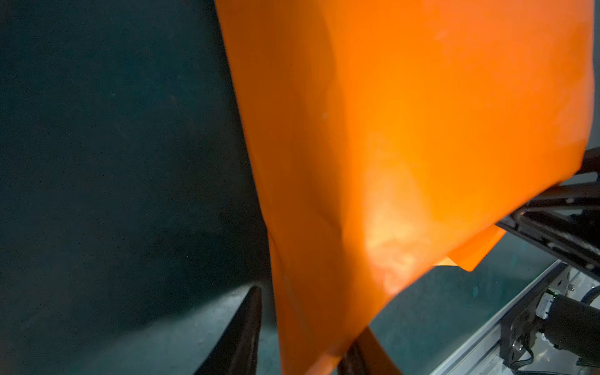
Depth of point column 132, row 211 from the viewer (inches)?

3.4 inches.

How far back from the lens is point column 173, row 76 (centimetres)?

8.8 centimetres.

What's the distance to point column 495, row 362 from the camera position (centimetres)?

27.3 centimetres.

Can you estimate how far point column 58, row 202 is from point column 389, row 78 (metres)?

0.116 metres.

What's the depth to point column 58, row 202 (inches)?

3.0 inches.

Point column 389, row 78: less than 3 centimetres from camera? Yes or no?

No.

